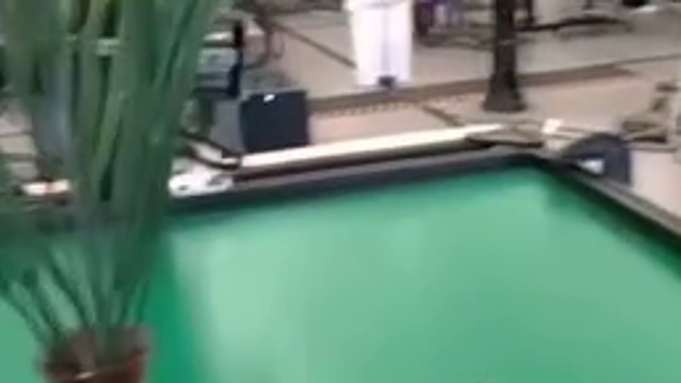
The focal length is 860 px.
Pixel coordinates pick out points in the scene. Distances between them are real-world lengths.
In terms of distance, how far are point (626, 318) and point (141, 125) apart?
36.5cm

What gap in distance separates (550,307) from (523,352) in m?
0.062

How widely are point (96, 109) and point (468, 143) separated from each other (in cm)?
65.1

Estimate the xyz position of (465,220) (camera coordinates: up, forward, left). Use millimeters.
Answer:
(-25, 704, -104)

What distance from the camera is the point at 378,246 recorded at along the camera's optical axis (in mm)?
655

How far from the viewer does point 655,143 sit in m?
3.929

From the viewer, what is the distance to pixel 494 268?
598 millimetres

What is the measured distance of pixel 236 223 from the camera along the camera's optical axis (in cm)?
73.7

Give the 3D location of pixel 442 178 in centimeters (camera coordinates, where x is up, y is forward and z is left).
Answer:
(1.1, 81.3, -9.6)

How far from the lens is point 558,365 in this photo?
45.6 centimetres

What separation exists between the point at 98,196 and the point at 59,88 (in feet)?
0.104

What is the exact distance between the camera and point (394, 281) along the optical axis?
0.588m

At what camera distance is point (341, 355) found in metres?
0.485

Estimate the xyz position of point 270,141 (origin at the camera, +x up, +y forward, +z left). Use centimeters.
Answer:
(15.1, 273.0, 21.6)

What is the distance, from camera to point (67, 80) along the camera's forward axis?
0.747 feet

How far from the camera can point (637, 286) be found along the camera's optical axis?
551 millimetres
